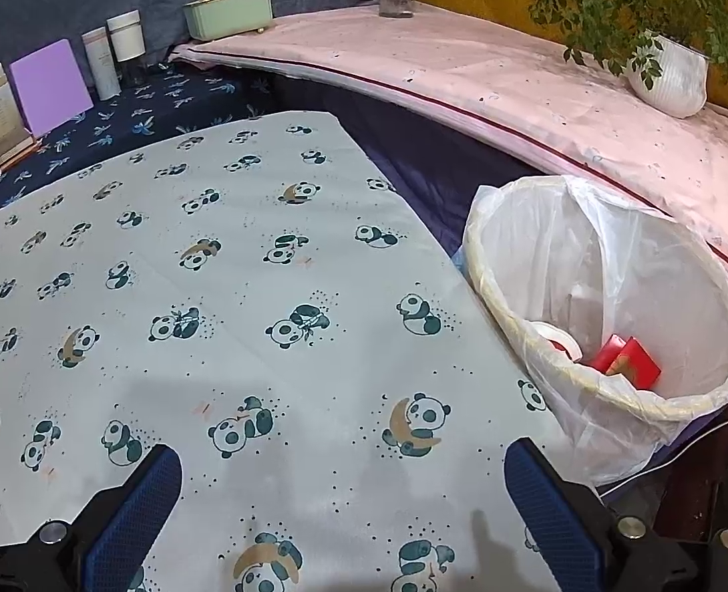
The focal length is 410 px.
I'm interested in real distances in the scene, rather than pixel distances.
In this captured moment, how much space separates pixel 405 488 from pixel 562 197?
0.30m

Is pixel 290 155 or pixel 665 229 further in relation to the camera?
pixel 290 155

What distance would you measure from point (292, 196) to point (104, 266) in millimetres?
172

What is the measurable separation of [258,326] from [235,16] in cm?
86.0

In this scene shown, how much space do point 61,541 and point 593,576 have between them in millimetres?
105

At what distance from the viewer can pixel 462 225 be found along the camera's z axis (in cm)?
72.3

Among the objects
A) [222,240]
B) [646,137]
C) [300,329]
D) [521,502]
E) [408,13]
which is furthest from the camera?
[408,13]

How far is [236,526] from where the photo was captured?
0.16 m

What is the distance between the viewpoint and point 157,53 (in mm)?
822

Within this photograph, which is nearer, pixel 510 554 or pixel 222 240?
pixel 510 554

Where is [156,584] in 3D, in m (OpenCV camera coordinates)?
(-0.095, 0.132, 0.137)

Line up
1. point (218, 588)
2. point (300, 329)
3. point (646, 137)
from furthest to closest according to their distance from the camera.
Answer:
1. point (646, 137)
2. point (300, 329)
3. point (218, 588)

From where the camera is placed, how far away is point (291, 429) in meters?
0.20

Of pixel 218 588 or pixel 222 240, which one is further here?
pixel 222 240

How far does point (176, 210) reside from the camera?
33.6 cm

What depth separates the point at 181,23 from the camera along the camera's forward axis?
2.642 feet

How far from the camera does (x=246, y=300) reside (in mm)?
258

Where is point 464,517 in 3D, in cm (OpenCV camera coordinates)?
(4.7, 9.9, 16.4)

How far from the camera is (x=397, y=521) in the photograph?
0.539 ft

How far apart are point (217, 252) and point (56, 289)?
150 millimetres

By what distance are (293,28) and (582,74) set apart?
2.092 ft

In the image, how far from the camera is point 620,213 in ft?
1.09

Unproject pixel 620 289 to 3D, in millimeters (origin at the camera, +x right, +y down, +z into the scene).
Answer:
(259, -11, 357)
